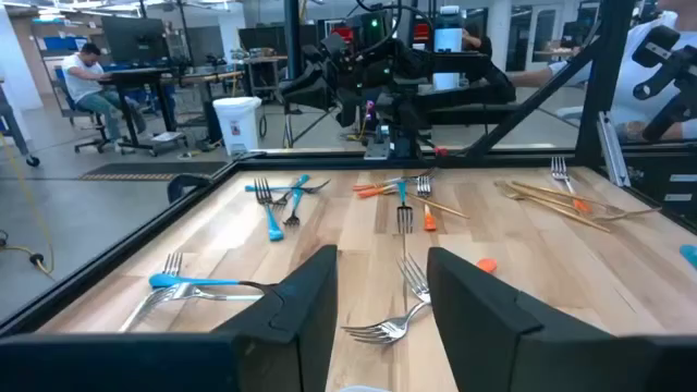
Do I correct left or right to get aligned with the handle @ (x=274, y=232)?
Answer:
left
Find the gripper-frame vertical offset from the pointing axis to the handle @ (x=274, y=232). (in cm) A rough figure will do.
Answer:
down by 16 cm
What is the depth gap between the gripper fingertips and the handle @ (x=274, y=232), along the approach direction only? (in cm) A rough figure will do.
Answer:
35 cm
